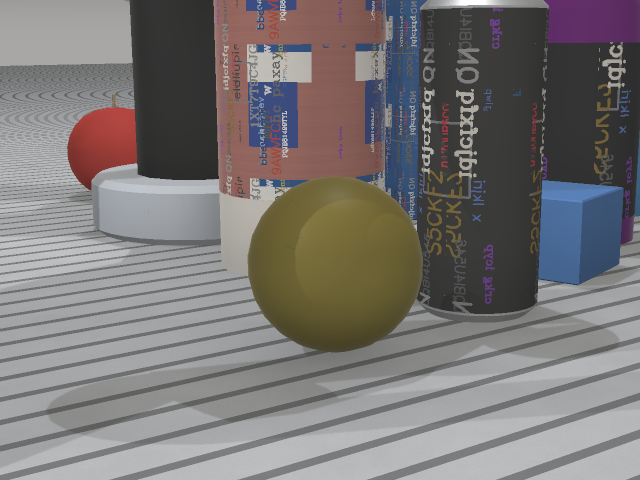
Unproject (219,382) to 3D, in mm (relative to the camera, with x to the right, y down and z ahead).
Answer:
(-35, 50, 335)

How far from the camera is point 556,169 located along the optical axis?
1.785 ft

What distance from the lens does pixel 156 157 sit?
0.582m

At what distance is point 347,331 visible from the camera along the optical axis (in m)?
0.342

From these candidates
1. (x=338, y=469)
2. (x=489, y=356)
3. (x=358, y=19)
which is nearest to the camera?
(x=338, y=469)

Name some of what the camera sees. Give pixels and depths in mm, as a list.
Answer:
- can (481,156): 385 mm

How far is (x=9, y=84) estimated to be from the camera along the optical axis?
2.704 metres

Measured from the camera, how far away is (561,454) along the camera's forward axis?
275 mm

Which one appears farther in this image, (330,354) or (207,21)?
(207,21)

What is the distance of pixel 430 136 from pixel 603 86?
0.583 ft

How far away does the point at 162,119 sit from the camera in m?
0.575

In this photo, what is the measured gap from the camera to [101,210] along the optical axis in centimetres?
58.1

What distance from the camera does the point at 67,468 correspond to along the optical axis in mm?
269

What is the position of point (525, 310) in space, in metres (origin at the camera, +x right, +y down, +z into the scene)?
(0.087, 0.030, 0.405)

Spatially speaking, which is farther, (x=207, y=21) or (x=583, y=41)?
(x=207, y=21)

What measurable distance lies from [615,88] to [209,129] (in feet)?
0.769

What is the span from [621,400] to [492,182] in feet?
0.356

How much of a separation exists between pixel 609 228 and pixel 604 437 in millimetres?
218
